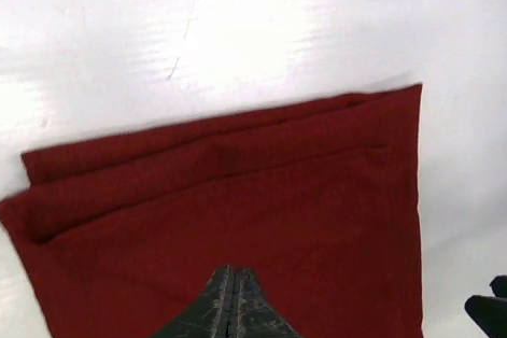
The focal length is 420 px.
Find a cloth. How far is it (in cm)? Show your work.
Pixel: (298, 194)
Endpoints: (0, 220), (417, 216)
Size in pixels = √((417 - 0)² + (220 - 216)²) = 417 px
Real size ≈ 26.8 cm
Depth = focal length · real size / size in pixels = 420 · 26.8 / 417 = 27.0 cm
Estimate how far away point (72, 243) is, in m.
0.228
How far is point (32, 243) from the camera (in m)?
0.220
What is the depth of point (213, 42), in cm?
23.0
